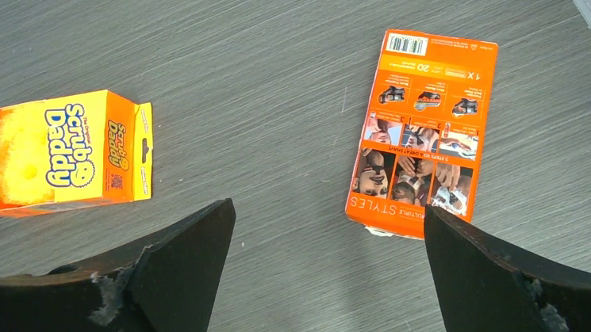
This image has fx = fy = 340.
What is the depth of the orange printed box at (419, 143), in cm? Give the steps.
Physical size ≈ 18.0 cm
Endpoints: (405, 236), (436, 35)
Size in the image = √((436 − 405)² + (236 − 35)²) = 203 px
Depth = focal length × physical size / size in the image = 340 × 18.0 / 203 = 30.1 cm
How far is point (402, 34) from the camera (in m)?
0.312
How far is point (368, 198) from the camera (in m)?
0.287
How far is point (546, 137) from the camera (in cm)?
30.3
